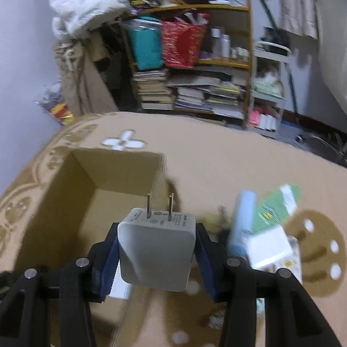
[request] Estimate depth: the spot at pixel (129, 131).
Options: 42.9cm | 93.6cm
[reply] 42.9cm
[request] For the spot at pixel (268, 60) and the white plug adapter at (157, 250), whose distance to the camera is larger?
Options: the spot at pixel (268, 60) | the white plug adapter at (157, 250)
[reply] the spot at pixel (268, 60)
[request] How far apart, point to point, are the spot at pixel (259, 250) and the white plug adapter at (157, 250)?
Options: 9.1cm | 18.0cm
[reply] 18.0cm
[request] How far is the spot at pixel (7, 238) from me, looking through this camera?
Options: 25.4cm | 12.8cm | 6.5cm | 3.3cm
[reply] 25.4cm
[request] Say the depth of the spot at pixel (233, 110).
Options: 98.5cm | 145.9cm
[reply] 98.5cm
[request] Who's closer to the camera, the spot at pixel (204, 271) or the spot at pixel (259, 250)?
Options: the spot at pixel (204, 271) | the spot at pixel (259, 250)
[reply] the spot at pixel (204, 271)
[request] i need the depth for the spot at pixel (288, 134)
Options: 48.7cm | 145.4cm | 70.1cm | 100.9cm
[reply] 100.9cm
